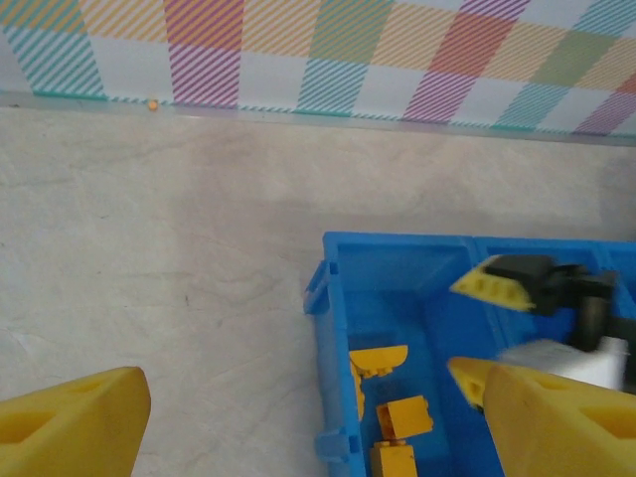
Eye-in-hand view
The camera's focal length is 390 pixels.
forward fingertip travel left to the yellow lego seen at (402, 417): 185 mm
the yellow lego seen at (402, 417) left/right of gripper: right
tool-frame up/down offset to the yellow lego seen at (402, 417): 237 mm down
